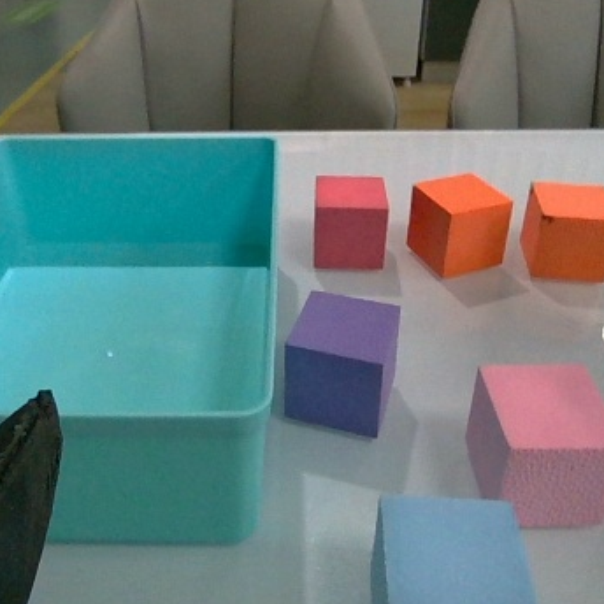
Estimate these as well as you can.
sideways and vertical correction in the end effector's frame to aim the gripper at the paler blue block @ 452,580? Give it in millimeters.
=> 68 millimeters right, 191 millimeters down.
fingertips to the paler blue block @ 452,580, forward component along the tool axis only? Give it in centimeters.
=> 9.7 centimeters.
